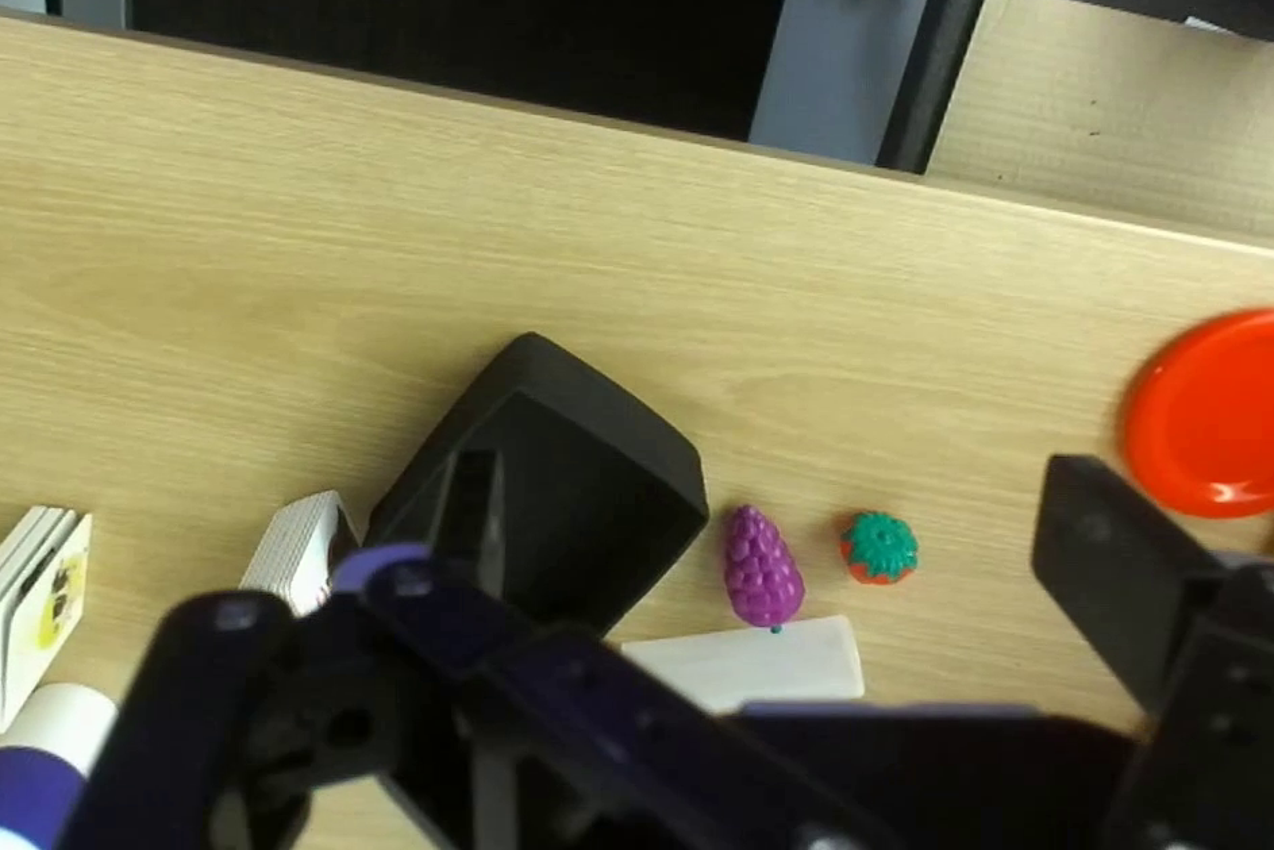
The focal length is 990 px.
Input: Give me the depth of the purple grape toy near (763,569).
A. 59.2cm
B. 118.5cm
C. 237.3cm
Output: A. 59.2cm
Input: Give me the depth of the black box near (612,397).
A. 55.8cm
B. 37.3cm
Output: A. 55.8cm
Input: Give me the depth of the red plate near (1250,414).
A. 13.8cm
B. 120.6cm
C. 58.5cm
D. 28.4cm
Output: C. 58.5cm
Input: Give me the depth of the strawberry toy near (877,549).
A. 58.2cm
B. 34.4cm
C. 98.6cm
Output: A. 58.2cm
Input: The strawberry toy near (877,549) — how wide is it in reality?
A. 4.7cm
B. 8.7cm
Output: A. 4.7cm
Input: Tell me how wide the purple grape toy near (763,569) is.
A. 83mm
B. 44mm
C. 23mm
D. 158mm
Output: B. 44mm
